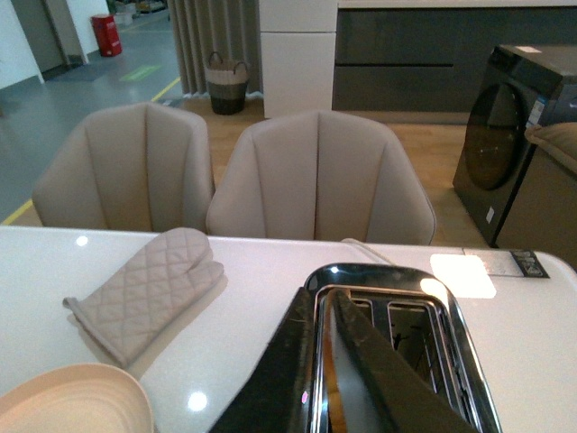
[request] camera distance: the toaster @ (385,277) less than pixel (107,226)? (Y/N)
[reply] Y
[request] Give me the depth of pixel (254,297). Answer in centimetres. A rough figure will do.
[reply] 60
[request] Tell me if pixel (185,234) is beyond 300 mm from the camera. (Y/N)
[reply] Y
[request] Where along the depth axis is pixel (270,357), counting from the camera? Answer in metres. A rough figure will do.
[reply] 0.07
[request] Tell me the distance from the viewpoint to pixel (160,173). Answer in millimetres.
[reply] 908
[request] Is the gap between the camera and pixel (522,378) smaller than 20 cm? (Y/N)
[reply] N
